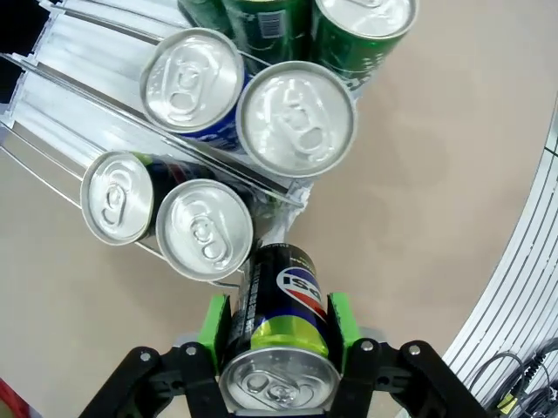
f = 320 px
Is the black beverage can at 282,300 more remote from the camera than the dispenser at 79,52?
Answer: No.
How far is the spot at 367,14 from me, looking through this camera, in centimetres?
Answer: 12.6 centimetres.
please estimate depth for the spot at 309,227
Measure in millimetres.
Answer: 281 millimetres.
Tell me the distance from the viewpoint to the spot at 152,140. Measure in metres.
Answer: 0.272 metres.
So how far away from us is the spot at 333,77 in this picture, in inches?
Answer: 5.0 inches.
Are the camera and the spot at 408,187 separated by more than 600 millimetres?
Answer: No.
